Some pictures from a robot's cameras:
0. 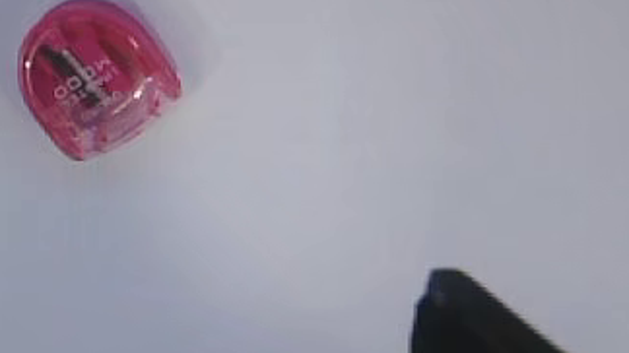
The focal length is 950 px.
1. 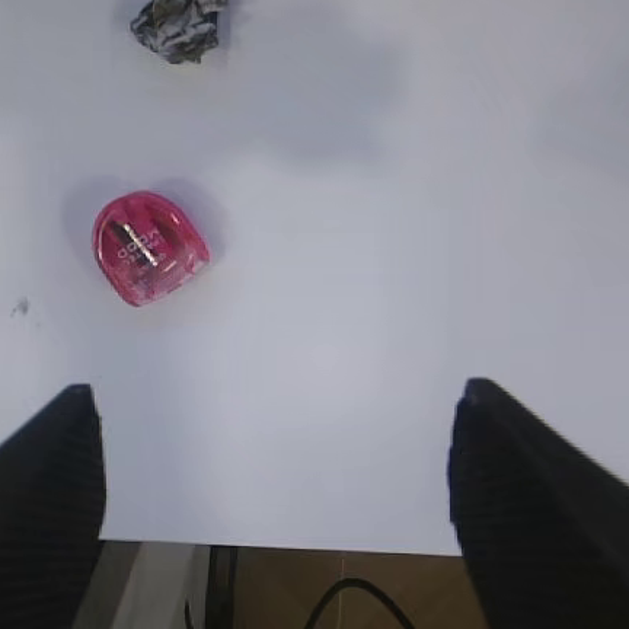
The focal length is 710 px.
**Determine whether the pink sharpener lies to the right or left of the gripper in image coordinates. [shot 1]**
Left.

